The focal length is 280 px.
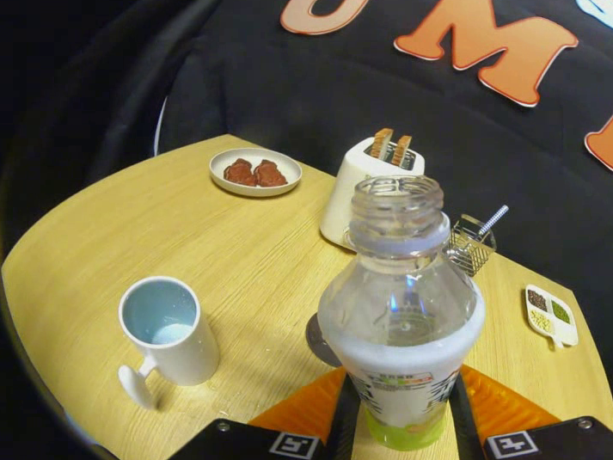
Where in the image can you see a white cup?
(166, 333)

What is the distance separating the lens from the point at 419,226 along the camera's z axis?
7.4 centimetres

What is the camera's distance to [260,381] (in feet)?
0.820

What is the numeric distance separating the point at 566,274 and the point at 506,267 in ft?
0.727

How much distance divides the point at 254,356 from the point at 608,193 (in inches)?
31.58

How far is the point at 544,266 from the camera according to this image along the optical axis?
1.759 feet

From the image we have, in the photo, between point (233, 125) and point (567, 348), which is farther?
point (233, 125)

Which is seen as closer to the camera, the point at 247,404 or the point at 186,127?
the point at 247,404

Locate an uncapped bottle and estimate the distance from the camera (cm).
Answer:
(403,309), 7.8 cm

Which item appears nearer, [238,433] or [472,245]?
[238,433]

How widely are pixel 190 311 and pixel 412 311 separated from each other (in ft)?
0.791

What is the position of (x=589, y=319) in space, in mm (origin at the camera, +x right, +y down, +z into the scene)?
(848, 319, 497)

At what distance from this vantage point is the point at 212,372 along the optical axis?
0.243 m

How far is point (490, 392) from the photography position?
8.3 cm

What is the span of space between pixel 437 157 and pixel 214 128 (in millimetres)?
710

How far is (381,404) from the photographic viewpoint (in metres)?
0.097

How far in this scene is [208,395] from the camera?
0.224 metres

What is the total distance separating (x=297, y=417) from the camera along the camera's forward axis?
90 millimetres

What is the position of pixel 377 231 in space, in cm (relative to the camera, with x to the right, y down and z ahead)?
(2.0, 0.0, 7.7)

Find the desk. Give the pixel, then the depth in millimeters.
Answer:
(236, 259), 397 millimeters
